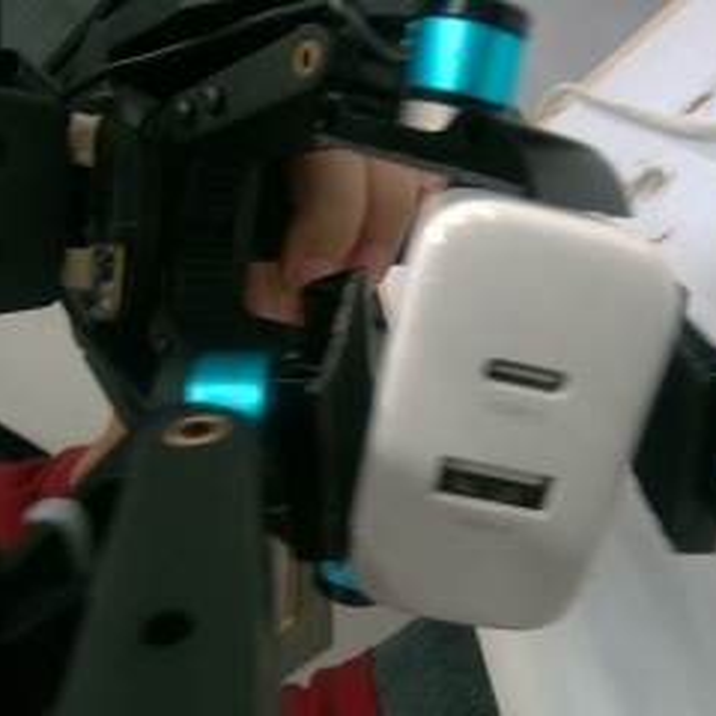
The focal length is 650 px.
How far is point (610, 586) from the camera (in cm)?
20.2
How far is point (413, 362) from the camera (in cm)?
7.8
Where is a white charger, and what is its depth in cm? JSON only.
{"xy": [529, 344], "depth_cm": 7.7}
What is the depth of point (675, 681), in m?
0.171
